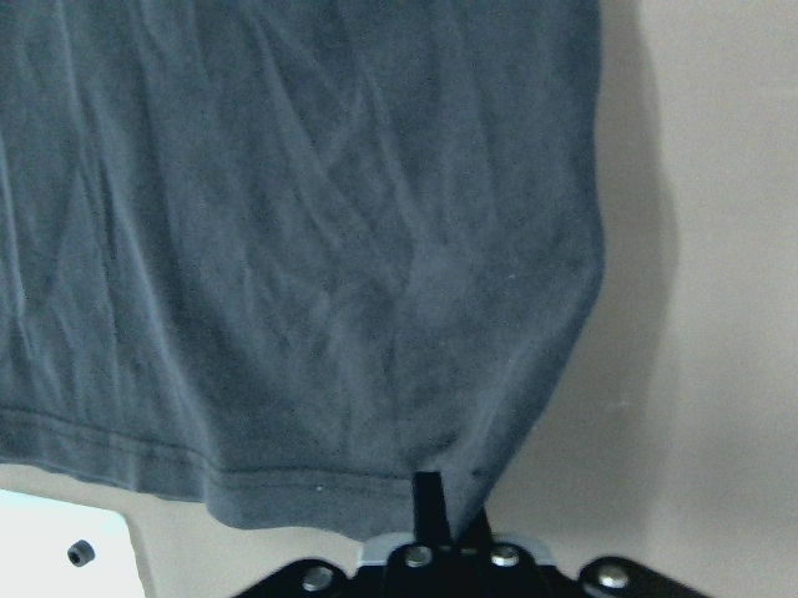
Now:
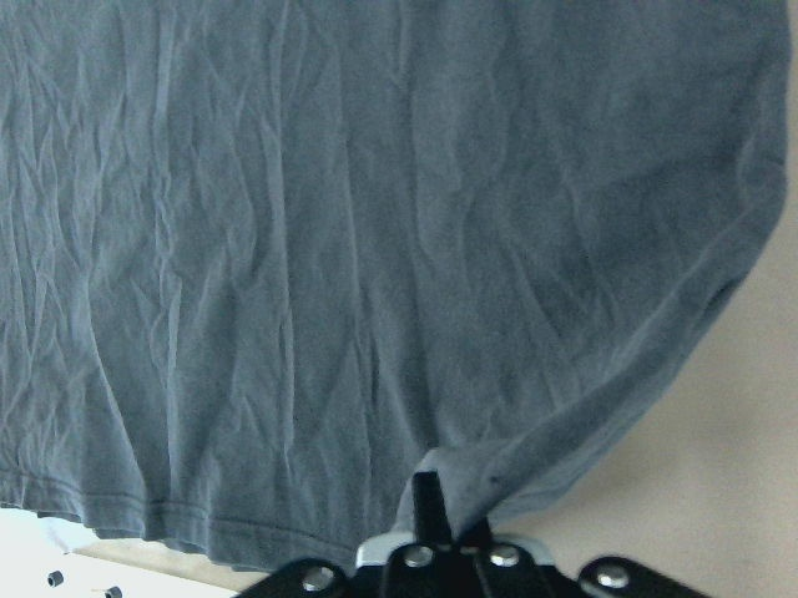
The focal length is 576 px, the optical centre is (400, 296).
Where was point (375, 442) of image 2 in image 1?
[119, 300]
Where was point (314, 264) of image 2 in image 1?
[23, 60]
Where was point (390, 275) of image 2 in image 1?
[114, 71]
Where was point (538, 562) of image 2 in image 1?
on the gripper
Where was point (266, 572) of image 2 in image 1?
[15, 463]
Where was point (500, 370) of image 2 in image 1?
[252, 198]
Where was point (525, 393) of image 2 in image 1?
[283, 226]
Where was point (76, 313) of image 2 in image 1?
out of view
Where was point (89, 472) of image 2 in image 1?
out of view
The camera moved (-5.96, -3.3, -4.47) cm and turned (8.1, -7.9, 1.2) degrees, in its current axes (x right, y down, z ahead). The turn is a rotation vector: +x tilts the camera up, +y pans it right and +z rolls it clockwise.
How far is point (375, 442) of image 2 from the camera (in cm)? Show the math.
Match in image 1: (119, 300)
Lens distortion: small
With the camera's turn undone = (119, 300) rotated by (-8.1, 7.9, -1.2) degrees = (210, 385)
Shift in x = 210 - 375 = -165 px
Pixels from centre = 210 - 400 = -190 px
Depth = (focal length · move right - pixels from centre · move ahead) / shift = (576 · (-5.96) - (-190) · (-4.47)) / (-165) = (-3432.96 - 849.3) / (-165) = -4282.26 / (-165) = 26.0 cm
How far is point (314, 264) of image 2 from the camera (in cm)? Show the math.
Match in image 1: (23, 60)
Lens distortion: small
With the camera's turn undone = (23, 60) rotated by (-8.1, 7.9, -1.2) degrees = (137, 170)
Shift in x = 137 - 314 = -177 px
Pixels from centre = 137 - 400 = -263 px
Depth = (focal length · move right - pixels from centre · move ahead) / shift = (576 · (-5.96) - (-263) · (-4.47)) / (-177) = (-3432.96 - 1175.61) / (-177) = -4608.57 / (-177) = 26.0 cm
